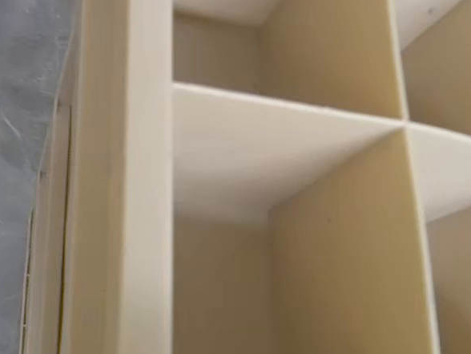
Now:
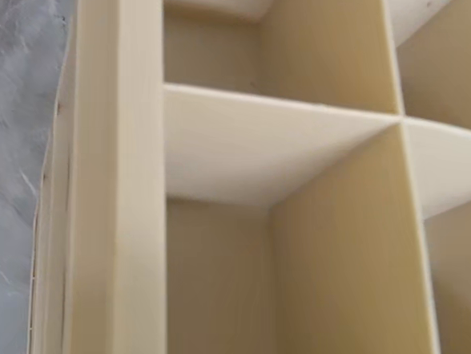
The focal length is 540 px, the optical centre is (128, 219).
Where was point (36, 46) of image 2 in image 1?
out of view
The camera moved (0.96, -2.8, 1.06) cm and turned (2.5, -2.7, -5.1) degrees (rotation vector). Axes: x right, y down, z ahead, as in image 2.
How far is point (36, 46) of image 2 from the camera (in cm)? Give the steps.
Same point in image 1: out of view, so can't triangulate
Depth ≈ 41.9 cm
